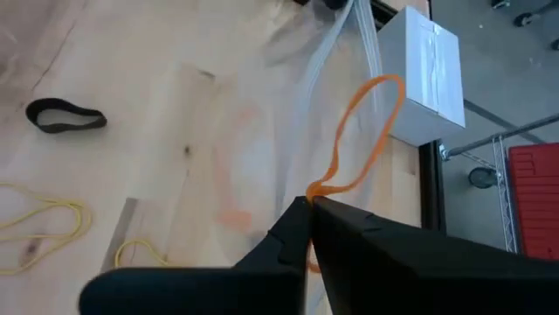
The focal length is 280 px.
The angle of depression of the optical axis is 60 deg.
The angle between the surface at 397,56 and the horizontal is 90 deg.
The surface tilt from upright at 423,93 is 89 deg.
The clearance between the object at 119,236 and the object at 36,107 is 7 centimeters.
